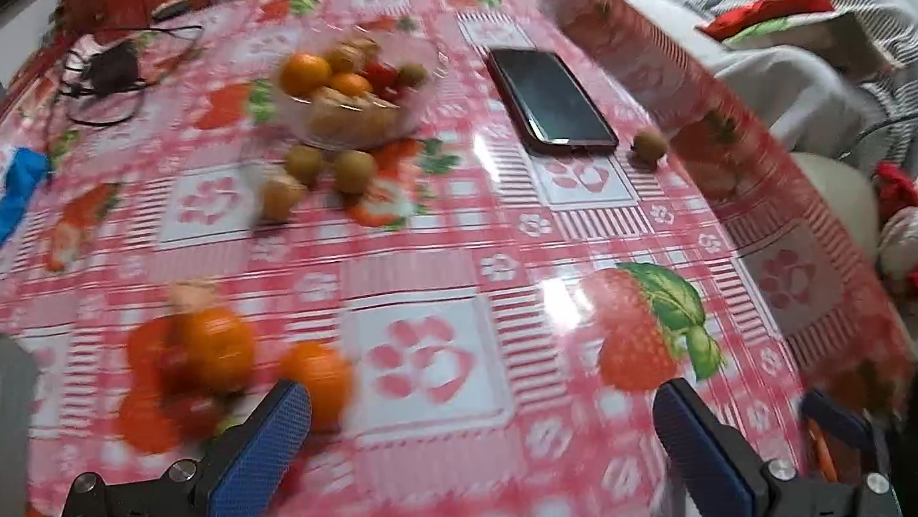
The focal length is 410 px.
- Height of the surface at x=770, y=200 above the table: 1.2 inches
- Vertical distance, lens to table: 6.9 inches
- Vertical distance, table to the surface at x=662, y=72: 1.2 inches
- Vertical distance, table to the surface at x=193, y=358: 0.9 inches
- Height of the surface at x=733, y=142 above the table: 1.4 inches
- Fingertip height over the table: 2.0 inches
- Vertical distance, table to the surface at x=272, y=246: 0.0 inches
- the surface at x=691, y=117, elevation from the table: 0.9 inches
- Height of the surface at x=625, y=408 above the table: 0.0 inches
